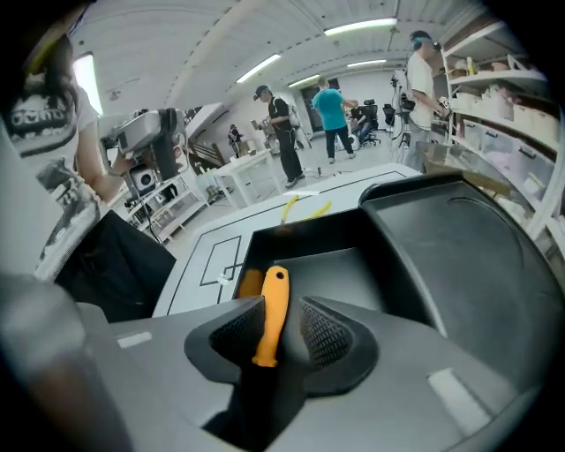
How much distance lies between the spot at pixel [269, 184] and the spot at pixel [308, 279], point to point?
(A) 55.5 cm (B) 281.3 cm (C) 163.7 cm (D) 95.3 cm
(B) 281.3 cm
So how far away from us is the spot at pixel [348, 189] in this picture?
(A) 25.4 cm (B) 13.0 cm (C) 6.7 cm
(A) 25.4 cm
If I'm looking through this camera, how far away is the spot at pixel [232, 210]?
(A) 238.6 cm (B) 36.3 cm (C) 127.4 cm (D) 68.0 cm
(A) 238.6 cm
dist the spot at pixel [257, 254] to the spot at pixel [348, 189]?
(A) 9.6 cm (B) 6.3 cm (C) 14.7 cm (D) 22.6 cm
(D) 22.6 cm
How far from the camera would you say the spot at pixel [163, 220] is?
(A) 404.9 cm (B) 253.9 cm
(B) 253.9 cm
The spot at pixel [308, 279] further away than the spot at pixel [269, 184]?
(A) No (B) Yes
(A) No
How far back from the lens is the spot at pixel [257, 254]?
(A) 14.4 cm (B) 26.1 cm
(A) 14.4 cm
